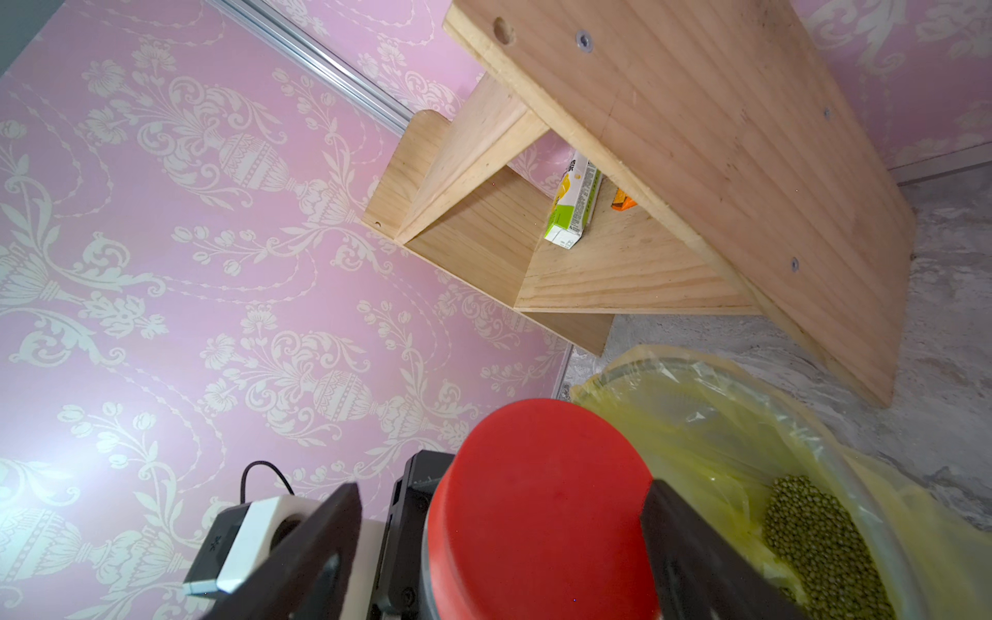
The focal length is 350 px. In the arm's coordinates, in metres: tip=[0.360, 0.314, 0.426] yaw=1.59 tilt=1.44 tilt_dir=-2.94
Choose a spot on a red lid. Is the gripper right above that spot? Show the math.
Red lid: at (535, 541)
Going straight down, the gripper lands at: (498, 502)
Error right in the image ≈ 0.006 m
Error up in the image ≈ -0.009 m
Image right, in the arm's axes = (cos(yaw), sin(yaw)) = (cos(1.59), sin(1.59)) = (-0.019, 1.000)
Image up, in the arm's axes = (-sin(yaw), cos(yaw)) = (-1.000, -0.019)
Move = error right × image right + error up × image up = 0.006 × (-0.019, 1.000) + (-0.009) × (-1.000, -0.019) = (0.009, 0.006) m
Goal = tip + move = (0.360, 0.314) + (0.009, 0.006) = (0.369, 0.320) m
Distance to move = √(0.009² + 0.006²) = 0.011 m
Lined up (within 0.02 m)? 0.011 < 0.02, so yes
